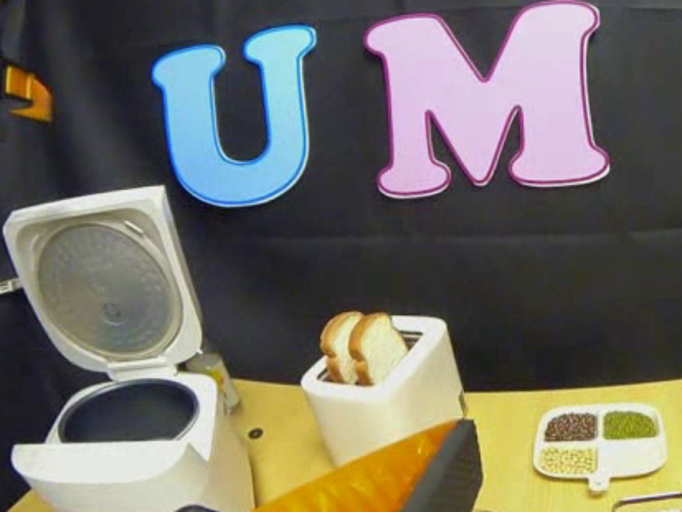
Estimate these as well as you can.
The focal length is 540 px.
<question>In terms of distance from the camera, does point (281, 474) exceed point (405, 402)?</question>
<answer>Yes</answer>
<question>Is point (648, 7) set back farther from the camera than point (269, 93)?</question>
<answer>No</answer>
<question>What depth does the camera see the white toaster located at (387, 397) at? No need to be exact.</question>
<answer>553 mm from the camera.</answer>
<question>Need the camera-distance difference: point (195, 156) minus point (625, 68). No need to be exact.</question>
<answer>About 257 mm.</answer>
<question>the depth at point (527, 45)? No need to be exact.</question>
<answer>Depth: 684 mm.</answer>
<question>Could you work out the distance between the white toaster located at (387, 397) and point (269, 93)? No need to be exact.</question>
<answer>Just about 558 mm.</answer>
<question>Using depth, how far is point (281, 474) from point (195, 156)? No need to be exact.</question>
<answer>Estimated: 573 mm.</answer>
